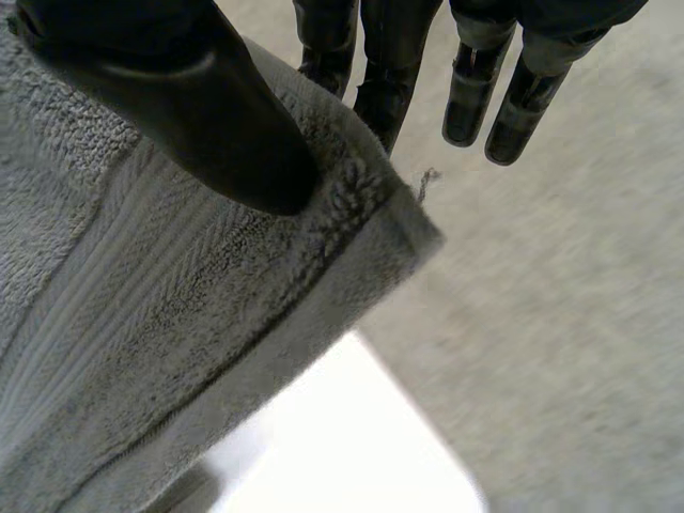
* **camera depth of the surface at 435,388:** 69cm
* **measured distance the surface at 587,191 to the surface at 587,157:** 5cm
* **the surface at 587,191 depth (from camera):** 59cm
